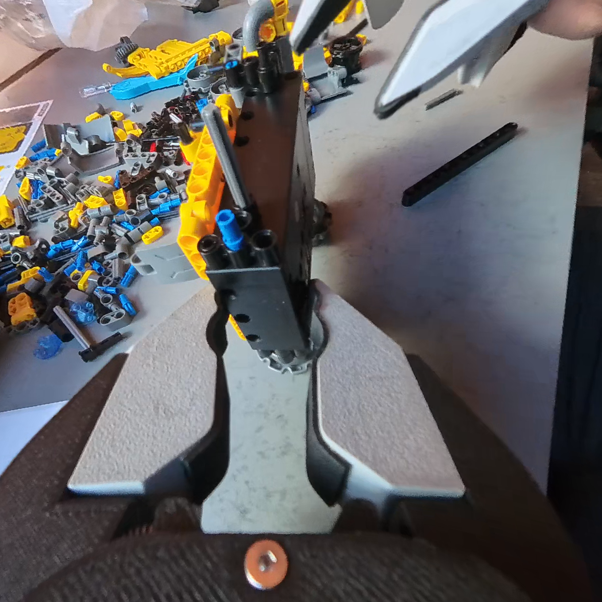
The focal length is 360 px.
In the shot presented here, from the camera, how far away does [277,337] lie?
134mm

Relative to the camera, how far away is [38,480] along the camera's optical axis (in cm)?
5.9

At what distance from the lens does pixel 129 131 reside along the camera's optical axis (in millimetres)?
312

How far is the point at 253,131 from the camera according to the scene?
0.444 feet

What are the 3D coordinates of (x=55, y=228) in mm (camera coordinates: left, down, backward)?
(186, -54, -254)

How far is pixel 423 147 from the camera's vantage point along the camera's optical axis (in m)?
0.274

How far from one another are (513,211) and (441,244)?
0.168 ft

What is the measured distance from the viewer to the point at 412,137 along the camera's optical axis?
28.2 centimetres

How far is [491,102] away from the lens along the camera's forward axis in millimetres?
296

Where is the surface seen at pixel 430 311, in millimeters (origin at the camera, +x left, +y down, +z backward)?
(-67, 6, -197)

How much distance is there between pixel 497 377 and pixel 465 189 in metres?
0.130

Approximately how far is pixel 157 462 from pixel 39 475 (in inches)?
0.82

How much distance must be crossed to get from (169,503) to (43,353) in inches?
7.34

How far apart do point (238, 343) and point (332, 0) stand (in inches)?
5.98

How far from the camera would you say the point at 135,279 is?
22.4 centimetres

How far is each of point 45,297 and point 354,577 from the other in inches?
9.65

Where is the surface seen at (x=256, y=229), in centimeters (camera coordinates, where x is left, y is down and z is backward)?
(1.4, -2.1, -10.5)

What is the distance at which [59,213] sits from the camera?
25.5 centimetres
